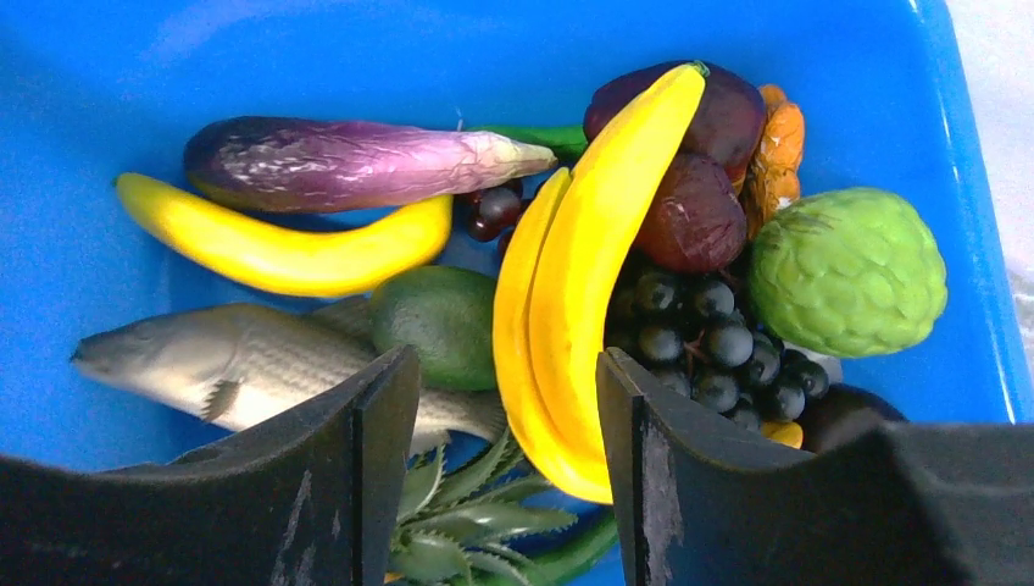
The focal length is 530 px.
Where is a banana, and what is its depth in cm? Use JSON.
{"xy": [285, 261], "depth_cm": 24.4}
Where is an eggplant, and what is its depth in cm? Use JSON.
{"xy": [271, 164], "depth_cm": 23.1}
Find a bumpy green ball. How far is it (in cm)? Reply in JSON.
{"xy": [849, 292], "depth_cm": 19.8}
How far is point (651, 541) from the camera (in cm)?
8.2
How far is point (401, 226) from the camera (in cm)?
25.4
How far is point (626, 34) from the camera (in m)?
0.23
